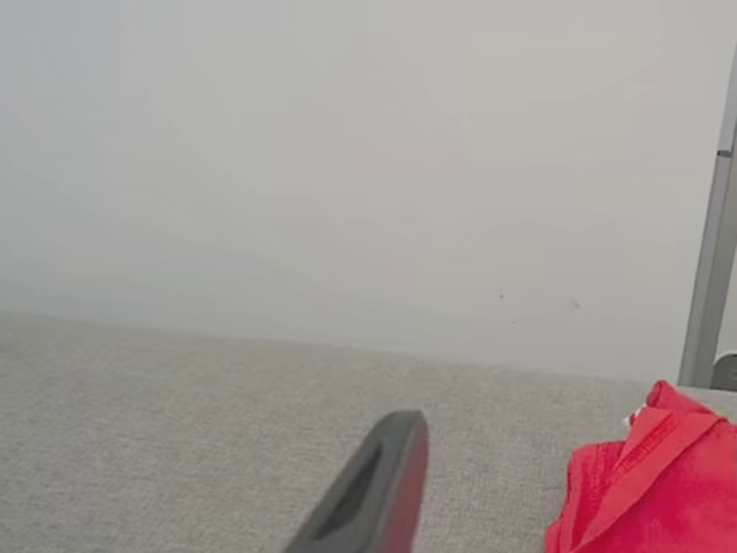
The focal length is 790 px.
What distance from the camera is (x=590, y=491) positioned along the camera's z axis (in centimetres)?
28.7

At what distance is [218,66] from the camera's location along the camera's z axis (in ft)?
1.914

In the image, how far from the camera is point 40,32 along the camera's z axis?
0.608 m

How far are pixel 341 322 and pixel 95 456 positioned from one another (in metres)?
0.283

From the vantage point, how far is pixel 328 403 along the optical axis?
0.408 m

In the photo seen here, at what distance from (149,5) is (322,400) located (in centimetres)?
31.9

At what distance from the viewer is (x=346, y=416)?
39.5cm

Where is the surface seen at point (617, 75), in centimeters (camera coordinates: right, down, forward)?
(16.5, -13.6, 51.4)

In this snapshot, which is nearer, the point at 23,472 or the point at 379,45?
the point at 23,472

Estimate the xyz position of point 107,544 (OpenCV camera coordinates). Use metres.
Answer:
(-0.094, 0.100, 0.321)

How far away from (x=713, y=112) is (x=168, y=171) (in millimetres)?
389

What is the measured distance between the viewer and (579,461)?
30.1 cm

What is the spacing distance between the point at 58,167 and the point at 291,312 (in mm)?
193

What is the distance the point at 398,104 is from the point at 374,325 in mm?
172

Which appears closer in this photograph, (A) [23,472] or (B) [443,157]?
(A) [23,472]

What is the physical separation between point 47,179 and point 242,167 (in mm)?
146

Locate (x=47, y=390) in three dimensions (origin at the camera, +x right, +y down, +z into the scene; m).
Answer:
(-0.151, 0.056, 0.429)

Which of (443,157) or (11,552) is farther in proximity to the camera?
(443,157)

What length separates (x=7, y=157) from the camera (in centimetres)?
65.0

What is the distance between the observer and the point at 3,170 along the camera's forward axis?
654 millimetres

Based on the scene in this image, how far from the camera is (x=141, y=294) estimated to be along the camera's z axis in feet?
2.210
